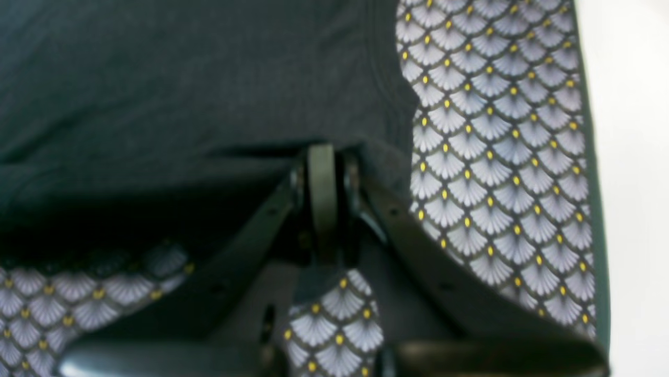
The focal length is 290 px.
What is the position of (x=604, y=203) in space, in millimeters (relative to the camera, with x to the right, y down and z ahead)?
(233, 13, 244)

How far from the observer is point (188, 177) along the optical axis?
20.1 cm

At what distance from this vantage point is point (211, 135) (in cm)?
21.5

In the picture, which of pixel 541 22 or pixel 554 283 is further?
pixel 541 22

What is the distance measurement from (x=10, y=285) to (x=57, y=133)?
0.384 ft

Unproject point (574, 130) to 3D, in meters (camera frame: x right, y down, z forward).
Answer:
(0.214, -0.052, 0.254)

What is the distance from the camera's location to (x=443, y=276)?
2.34 inches

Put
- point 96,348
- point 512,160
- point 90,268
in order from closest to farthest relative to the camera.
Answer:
point 96,348
point 90,268
point 512,160

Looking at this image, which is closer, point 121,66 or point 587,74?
point 121,66

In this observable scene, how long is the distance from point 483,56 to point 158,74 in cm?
27.8

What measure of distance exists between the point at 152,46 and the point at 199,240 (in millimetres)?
160

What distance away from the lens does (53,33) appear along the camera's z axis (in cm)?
22.5

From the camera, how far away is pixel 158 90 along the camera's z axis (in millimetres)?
220

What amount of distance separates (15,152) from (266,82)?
0.188 meters

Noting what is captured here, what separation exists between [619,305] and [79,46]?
480 millimetres

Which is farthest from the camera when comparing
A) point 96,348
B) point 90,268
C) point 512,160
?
point 512,160

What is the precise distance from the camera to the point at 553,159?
0.246 metres

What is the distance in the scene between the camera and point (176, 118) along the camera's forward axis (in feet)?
0.712

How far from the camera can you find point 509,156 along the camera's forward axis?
24.4cm

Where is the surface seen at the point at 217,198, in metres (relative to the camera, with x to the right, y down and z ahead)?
(-0.083, 0.007, 0.203)

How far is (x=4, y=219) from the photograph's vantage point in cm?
18.9

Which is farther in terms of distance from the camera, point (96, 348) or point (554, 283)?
point (554, 283)

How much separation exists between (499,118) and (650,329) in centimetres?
21.1
